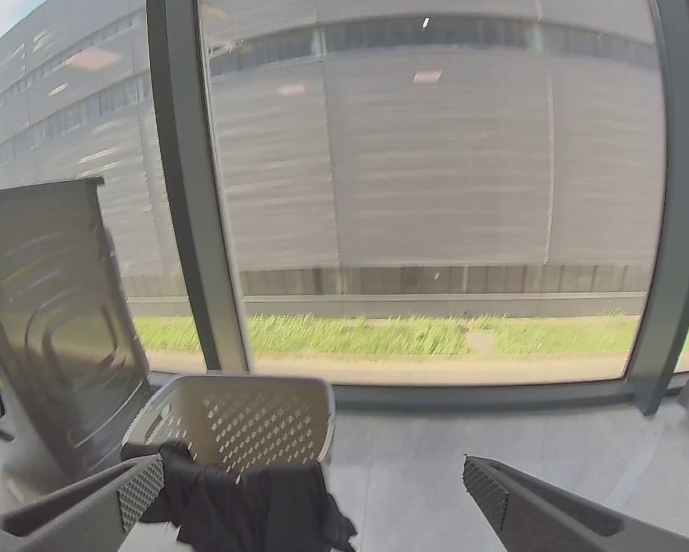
Prompt: What is the distance between the spot at (173,364) and the basket at (242,417), measured point to point? (in inches) Digits only.
Response: 26.6

Prompt: In this image, which is closer: the spot at (301,19) or the spot at (574,312)?
Response: spot at (301,19)

Prompt: Which is nearer in depth, the spot at (315,493) or the basket at (242,417)?
Response: spot at (315,493)

Prompt: In this image, which is closer: the spot at (173,364) or the spot at (202,145)?
Response: spot at (202,145)

Prompt: Is the spot at (31,104) in excess of 18 inches from the lens?
Response: Yep

Prompt: Give me the depth of the spot at (399,144). (in inches) Digits only.
Response: 33.2

Prompt: How far apart are the spot at (301,19) and the spot at (399,144) in real space, point to point? (in inches) Digits only.
Response: 17.3

